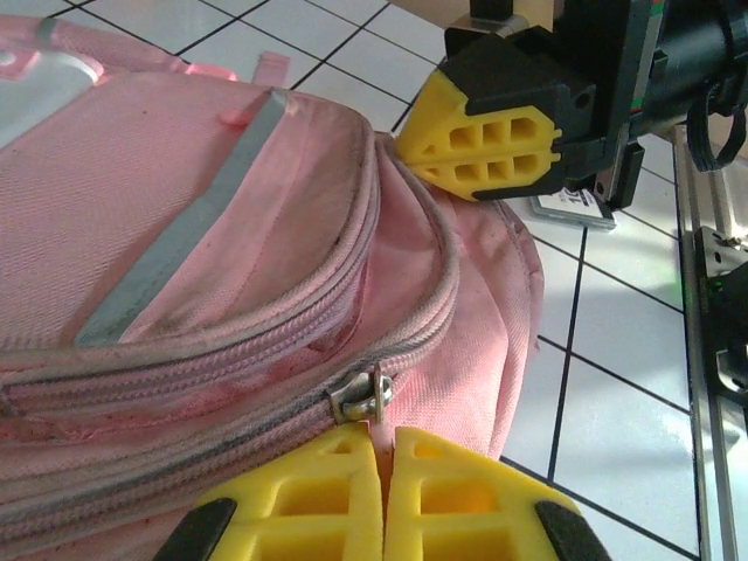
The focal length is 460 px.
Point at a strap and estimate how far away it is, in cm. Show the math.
Position in the image: (271, 70)
Opposite edges: (256, 66), (286, 74)
Size in the image = sqrt((286 - 256)^2 + (74 - 66)^2) = 31 px
Real size ≈ 2.8 cm
Depth = focal length * real size / size in the image = 460 * 2.8 / 31 = 41.5 cm
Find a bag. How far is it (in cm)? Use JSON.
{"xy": [231, 279], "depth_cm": 12.4}
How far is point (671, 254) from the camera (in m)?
0.439
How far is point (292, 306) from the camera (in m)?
0.108
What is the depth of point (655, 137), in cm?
57.1
